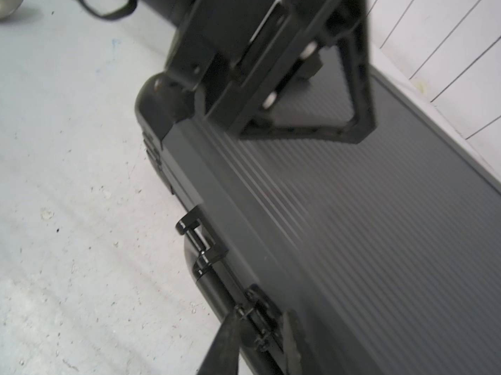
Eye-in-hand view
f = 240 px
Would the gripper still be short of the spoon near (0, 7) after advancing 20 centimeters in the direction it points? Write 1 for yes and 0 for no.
1
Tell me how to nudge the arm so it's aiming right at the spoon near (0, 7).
31.1 centimeters left, 14.4 centimeters up.
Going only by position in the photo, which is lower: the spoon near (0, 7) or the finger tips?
The finger tips.
